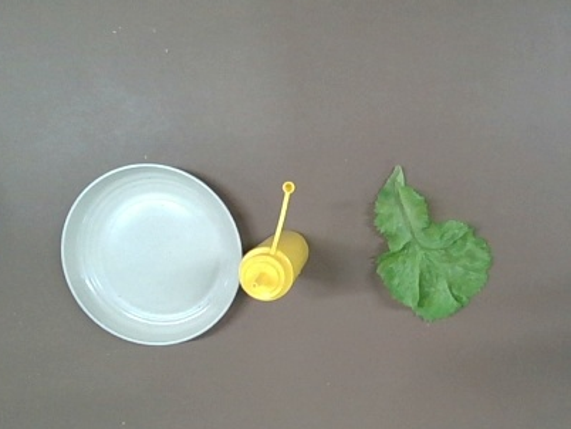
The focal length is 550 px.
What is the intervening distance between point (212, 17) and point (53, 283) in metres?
0.346

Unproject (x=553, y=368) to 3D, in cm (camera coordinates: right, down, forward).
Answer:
(30.5, 17.6, 58.6)

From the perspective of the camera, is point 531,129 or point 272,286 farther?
point 531,129

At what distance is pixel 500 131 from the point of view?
57.3cm

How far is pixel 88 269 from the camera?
634 mm

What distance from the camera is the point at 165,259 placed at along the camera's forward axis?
62.8cm

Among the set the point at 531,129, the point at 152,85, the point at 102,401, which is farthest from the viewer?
the point at 102,401

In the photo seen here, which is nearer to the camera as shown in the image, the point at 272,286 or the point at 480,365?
the point at 272,286

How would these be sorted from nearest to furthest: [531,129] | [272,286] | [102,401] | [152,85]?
1. [272,286]
2. [531,129]
3. [152,85]
4. [102,401]

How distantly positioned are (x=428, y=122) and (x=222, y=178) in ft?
0.759

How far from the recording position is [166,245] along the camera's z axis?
627 mm

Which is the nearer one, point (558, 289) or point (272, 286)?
point (272, 286)

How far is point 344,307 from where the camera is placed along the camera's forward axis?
0.613 meters

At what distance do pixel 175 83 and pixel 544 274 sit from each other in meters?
0.455

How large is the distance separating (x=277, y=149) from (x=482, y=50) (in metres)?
0.240

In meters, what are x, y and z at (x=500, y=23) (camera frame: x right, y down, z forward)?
(0.225, -0.199, 0.564)

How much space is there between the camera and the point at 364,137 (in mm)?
594

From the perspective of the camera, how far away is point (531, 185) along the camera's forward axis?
1.882ft

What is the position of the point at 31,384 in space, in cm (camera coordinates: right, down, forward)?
(-29.8, 20.2, 67.0)

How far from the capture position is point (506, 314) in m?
0.589

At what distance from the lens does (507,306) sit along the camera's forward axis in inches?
23.14

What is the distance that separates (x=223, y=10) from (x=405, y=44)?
19.4 centimetres

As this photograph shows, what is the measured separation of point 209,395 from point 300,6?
1.460 feet
